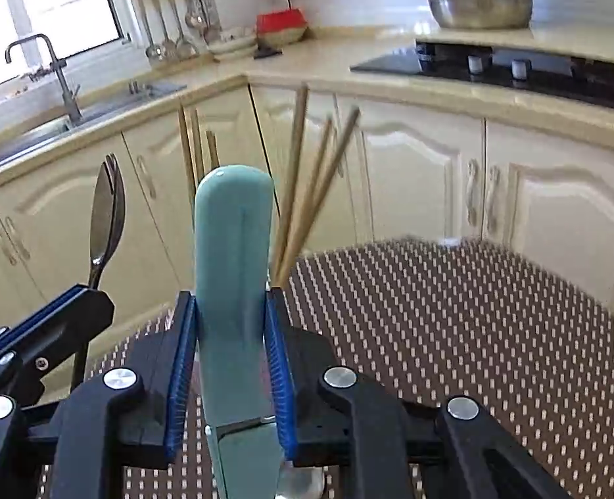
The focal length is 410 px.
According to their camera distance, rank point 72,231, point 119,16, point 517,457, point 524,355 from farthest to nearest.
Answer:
point 119,16 > point 72,231 > point 524,355 > point 517,457

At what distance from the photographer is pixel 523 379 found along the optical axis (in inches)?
11.56

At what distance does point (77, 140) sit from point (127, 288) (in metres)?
0.482

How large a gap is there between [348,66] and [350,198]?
1.077ft

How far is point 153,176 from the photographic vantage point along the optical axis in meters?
1.077

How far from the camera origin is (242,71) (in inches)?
45.37

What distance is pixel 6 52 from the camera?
0.955 m

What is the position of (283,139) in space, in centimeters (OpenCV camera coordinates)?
(-6.3, -31.5, 113.9)

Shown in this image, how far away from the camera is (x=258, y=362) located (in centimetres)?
12.5

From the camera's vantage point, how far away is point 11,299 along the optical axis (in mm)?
939

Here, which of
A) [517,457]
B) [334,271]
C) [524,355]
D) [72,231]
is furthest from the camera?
[72,231]

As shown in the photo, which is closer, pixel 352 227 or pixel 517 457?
pixel 517 457

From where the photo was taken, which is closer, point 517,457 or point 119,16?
point 517,457

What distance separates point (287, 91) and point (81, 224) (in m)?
0.670

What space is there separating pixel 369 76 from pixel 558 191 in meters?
0.455

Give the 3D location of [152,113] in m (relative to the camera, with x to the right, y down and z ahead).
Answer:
(-0.413, -0.369, 1.006)

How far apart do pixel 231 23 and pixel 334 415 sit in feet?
5.866

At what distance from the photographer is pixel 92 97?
4.321ft

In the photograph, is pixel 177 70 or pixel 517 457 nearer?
pixel 517 457

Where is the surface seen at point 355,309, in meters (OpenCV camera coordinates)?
(0.048, 0.059, 0.395)

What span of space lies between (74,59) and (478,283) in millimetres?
1568

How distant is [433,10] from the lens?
0.738 meters

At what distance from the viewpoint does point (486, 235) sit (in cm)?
72.0
